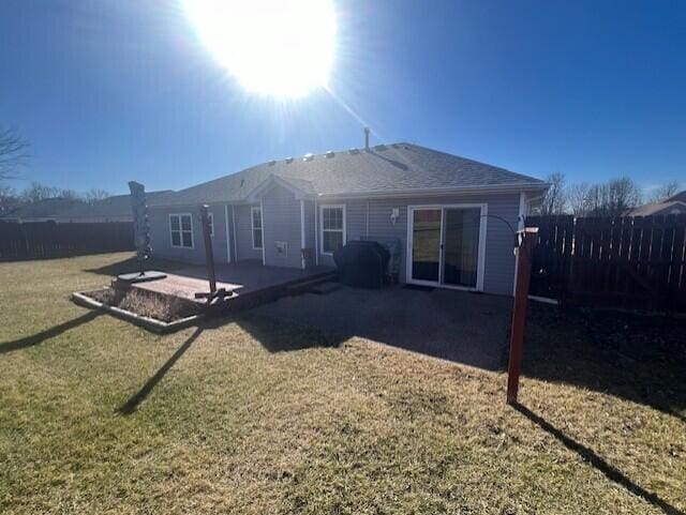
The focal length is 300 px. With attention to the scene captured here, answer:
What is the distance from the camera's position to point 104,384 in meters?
3.59

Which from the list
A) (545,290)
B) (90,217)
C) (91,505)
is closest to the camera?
(91,505)

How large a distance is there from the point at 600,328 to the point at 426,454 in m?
5.12

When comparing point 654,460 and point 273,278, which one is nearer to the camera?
point 654,460

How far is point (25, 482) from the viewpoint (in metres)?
2.21

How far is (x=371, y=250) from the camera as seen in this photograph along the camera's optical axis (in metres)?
8.41

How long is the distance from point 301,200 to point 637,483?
364 inches

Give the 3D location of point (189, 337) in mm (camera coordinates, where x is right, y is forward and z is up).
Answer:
(-2620, 5121, -1369)

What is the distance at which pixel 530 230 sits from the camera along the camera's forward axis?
9.98 ft

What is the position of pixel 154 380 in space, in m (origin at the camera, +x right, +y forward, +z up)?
(-2.31, 3.69, -1.51)

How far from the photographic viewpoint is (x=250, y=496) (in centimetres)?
207

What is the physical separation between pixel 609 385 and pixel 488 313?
2.84 meters

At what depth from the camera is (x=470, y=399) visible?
3.24m

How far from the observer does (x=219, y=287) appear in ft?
24.9

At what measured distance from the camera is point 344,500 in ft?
6.65

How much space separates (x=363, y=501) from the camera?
6.63ft

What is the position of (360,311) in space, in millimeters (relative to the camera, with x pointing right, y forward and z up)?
(389, 6617, -1180)

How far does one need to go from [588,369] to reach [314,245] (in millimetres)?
8037

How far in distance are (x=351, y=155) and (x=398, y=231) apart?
19.5ft

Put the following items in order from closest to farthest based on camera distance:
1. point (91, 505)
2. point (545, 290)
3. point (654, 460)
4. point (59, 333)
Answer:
point (91, 505), point (654, 460), point (59, 333), point (545, 290)

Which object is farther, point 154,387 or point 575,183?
point 575,183

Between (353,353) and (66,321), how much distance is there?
5.74 m

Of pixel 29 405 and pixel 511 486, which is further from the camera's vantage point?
pixel 29 405
